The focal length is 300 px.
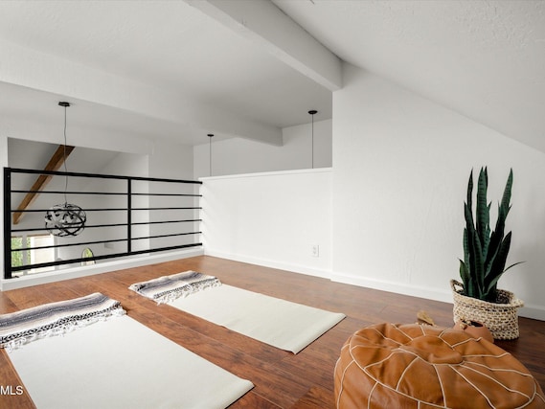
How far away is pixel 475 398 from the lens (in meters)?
0.74

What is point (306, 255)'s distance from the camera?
10.3 feet

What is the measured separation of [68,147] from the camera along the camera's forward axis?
16.3 ft

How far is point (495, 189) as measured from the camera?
6.93 ft

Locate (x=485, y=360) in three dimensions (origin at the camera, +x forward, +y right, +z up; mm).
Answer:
(900, 617, -454)

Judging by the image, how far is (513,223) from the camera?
205 cm

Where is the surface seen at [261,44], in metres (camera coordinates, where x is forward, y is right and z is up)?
(1.87, -0.07, 0.99)

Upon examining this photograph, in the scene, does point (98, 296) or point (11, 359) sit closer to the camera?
point (11, 359)

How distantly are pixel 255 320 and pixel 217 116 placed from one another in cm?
281

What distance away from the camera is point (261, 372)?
132 cm

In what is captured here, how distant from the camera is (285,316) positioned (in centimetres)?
195

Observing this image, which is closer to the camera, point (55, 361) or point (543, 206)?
point (55, 361)

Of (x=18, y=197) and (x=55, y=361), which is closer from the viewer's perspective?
(x=55, y=361)

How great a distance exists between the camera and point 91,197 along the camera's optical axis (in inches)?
286

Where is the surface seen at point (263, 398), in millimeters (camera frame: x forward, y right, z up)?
(1151, -34, -746)

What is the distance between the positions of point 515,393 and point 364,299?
158 centimetres

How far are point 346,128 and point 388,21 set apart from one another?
1466 millimetres

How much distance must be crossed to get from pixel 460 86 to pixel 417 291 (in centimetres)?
154

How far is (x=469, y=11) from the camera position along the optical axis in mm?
859

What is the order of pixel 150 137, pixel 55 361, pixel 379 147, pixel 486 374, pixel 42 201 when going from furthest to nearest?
pixel 42 201
pixel 150 137
pixel 379 147
pixel 55 361
pixel 486 374

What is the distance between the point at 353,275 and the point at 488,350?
69.6 inches

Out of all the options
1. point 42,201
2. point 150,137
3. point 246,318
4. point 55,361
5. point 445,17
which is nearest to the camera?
point 445,17

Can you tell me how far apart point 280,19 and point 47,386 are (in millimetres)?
2278
